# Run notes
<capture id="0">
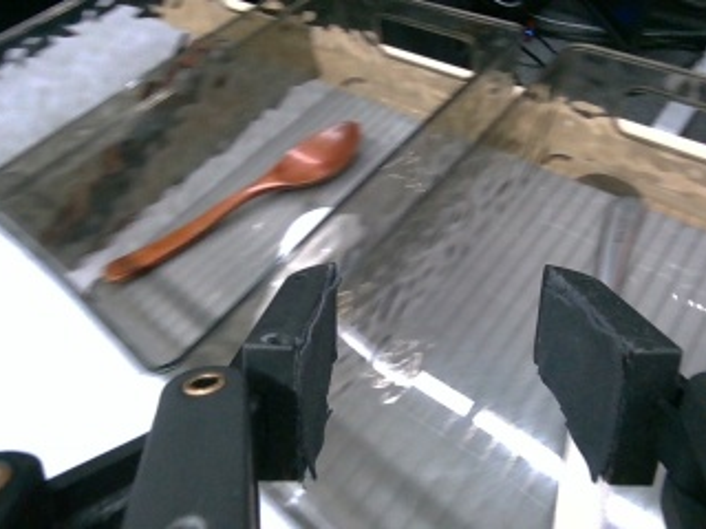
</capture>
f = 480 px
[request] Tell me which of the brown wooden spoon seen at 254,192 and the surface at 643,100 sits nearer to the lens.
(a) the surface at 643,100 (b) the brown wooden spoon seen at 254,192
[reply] (a) the surface at 643,100
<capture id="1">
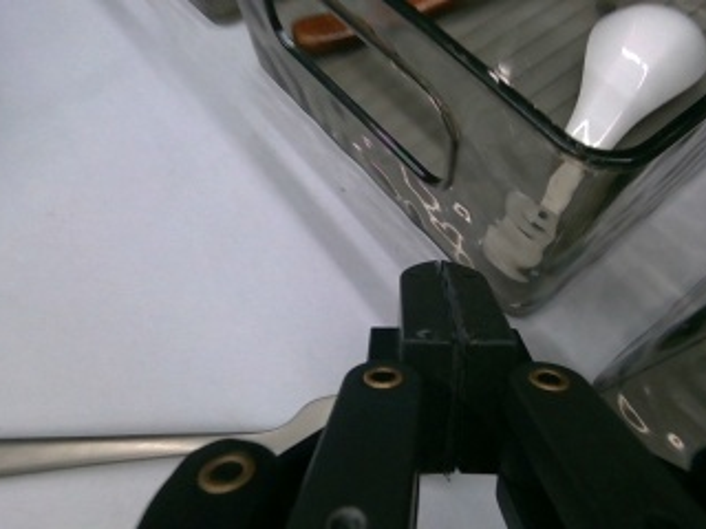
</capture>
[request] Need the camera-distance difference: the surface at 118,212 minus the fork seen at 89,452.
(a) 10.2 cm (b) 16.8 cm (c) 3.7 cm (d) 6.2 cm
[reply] (c) 3.7 cm
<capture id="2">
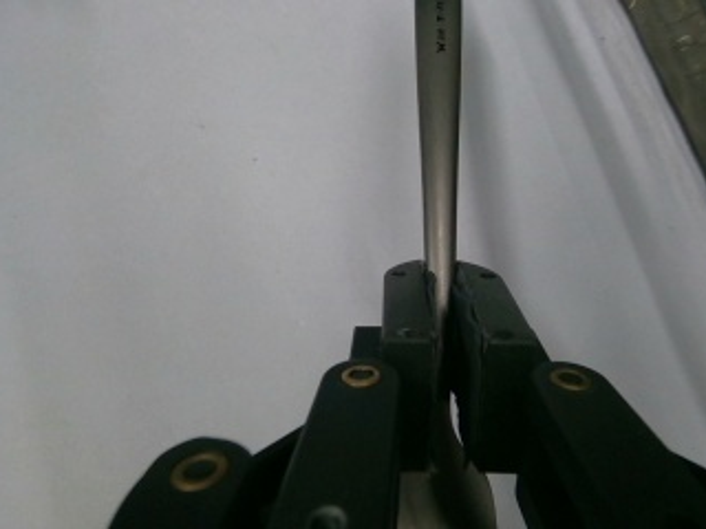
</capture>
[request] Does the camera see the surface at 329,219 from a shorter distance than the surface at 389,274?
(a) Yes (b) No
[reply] (b) No
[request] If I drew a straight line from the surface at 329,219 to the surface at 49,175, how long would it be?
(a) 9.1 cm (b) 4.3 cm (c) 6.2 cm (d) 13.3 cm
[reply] (a) 9.1 cm
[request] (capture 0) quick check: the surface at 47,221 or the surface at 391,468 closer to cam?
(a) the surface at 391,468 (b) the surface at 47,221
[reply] (a) the surface at 391,468
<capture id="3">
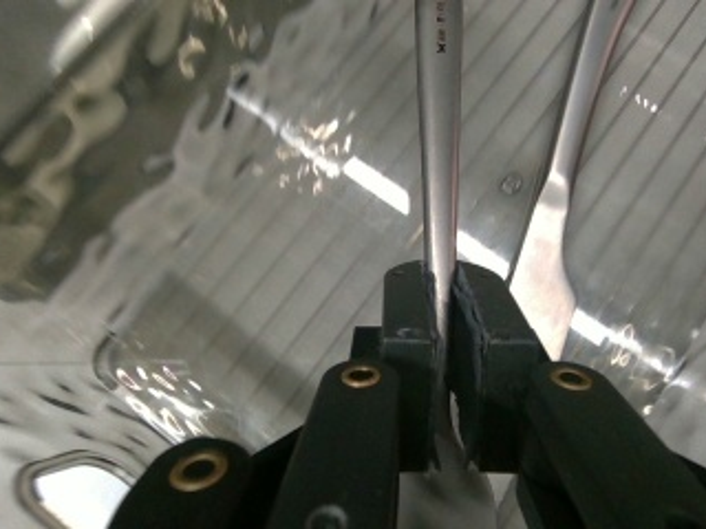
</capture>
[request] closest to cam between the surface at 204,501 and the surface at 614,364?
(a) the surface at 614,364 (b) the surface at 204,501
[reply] (b) the surface at 204,501
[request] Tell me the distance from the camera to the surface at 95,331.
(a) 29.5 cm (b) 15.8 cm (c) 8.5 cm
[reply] (b) 15.8 cm
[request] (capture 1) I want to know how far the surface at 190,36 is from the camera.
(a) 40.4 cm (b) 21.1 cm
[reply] (b) 21.1 cm
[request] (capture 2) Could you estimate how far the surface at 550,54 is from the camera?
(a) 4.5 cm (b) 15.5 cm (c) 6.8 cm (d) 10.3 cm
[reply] (b) 15.5 cm
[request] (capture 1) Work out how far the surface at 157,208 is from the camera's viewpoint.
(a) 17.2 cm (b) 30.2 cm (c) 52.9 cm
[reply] (a) 17.2 cm
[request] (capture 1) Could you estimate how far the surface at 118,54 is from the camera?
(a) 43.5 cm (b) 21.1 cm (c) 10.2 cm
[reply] (b) 21.1 cm
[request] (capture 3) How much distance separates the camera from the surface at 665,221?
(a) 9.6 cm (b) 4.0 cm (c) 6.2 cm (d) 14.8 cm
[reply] (d) 14.8 cm
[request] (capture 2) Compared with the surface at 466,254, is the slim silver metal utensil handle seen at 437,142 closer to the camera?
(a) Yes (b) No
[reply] (a) Yes
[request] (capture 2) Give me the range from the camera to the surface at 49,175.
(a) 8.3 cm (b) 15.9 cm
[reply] (b) 15.9 cm
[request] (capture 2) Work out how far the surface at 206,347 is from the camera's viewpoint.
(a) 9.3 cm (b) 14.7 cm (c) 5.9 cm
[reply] (b) 14.7 cm
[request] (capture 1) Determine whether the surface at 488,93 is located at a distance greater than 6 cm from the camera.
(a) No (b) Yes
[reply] (b) Yes
